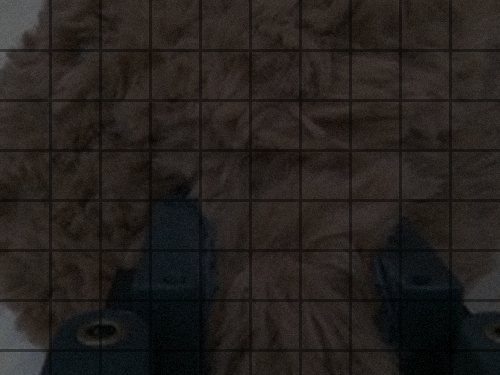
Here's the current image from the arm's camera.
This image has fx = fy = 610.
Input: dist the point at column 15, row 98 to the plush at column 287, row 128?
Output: Approx. 5.3cm.
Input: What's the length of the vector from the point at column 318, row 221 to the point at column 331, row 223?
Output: Approx. 0.2cm.
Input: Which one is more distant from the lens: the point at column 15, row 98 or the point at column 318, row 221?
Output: The point at column 15, row 98.
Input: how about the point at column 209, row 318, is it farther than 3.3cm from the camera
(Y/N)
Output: Y.
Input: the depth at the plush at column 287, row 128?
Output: Approx. 8.9cm.
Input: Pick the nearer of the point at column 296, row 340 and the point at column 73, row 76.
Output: The point at column 296, row 340.
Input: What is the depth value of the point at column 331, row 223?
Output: Approx. 8.5cm.
